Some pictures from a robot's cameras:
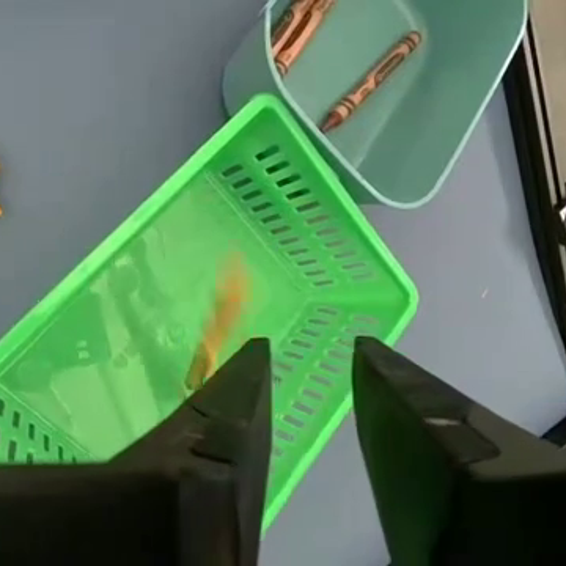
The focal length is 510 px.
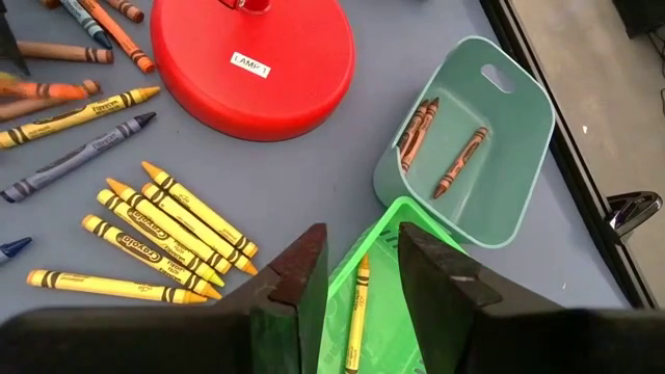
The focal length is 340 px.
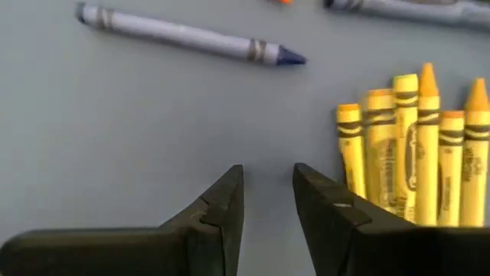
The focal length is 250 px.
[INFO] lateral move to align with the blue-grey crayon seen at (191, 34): left by 3.2 cm
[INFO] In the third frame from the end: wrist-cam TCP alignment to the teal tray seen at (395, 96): right by 6.1 cm, up by 5.3 cm
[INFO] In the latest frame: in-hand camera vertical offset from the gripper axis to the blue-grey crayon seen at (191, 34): up by 5.9 cm
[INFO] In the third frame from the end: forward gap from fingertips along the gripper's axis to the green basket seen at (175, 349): 10.4 cm
